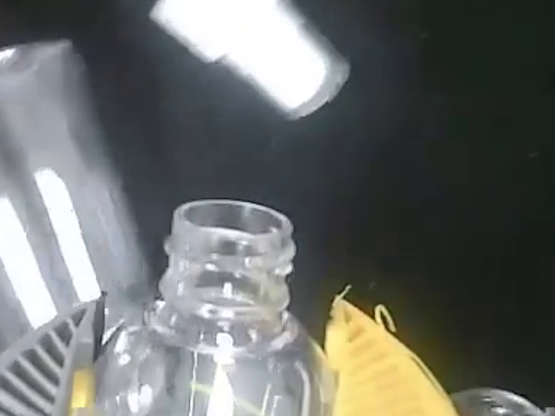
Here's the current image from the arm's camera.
the point at 154,3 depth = 16.8 cm
the point at 106,229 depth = 18.8 cm
the point at 295,5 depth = 17.2 cm
the point at 89,330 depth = 11.8 cm
the point at 506,274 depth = 20.7 cm
the point at 554,15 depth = 17.9 cm
the point at 395,115 distance from lens = 18.6 cm
